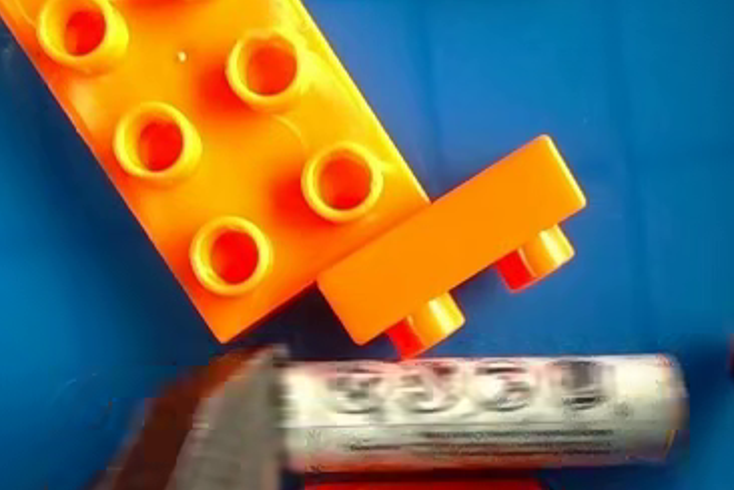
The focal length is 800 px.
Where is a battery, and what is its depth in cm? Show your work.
Position in the image: (478, 410)
Edge pixels: (482, 358), (485, 469)
Span in the image = sqrt((485 - 482)^2 + (469 - 358)^2) = 111 px
Real span ≈ 1.4 cm
Depth = focal length * real span / span in the image = 800 * 1.4 / 111 = 10.1 cm
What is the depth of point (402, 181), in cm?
9.7
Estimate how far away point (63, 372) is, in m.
0.109
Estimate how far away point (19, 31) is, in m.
0.095
